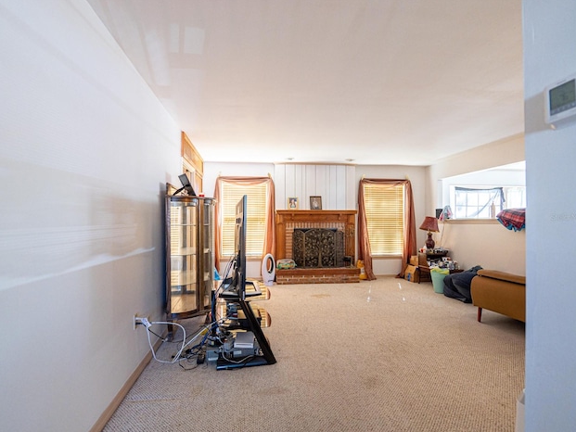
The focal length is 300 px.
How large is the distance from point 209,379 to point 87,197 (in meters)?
1.51

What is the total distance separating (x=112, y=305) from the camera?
1858mm

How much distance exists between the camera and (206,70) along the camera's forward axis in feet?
7.53

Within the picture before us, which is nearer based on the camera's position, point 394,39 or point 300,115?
point 394,39

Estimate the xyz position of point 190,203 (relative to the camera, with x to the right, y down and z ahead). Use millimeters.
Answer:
(-980, -126, 3007)

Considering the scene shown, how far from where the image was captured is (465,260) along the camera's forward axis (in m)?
5.24

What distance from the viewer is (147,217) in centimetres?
258

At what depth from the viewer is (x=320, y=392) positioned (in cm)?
201

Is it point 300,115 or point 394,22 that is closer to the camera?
point 394,22

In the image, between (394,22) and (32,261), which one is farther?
(394,22)

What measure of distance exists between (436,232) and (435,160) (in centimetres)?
140

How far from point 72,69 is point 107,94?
1.14ft

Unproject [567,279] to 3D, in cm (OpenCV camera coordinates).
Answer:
(63, 14, 67)

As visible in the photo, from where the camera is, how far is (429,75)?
235cm

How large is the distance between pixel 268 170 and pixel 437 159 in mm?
3301

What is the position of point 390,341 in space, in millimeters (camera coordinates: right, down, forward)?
(995, 1214, 2872)

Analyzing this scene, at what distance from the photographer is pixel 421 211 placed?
6.44 metres

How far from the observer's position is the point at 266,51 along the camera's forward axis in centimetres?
204

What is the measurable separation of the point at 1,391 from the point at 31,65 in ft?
3.94

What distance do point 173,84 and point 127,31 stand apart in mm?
712

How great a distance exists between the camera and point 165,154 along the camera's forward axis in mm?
3123

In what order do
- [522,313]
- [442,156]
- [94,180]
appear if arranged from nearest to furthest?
[94,180] → [522,313] → [442,156]

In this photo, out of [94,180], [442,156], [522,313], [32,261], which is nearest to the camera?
[32,261]
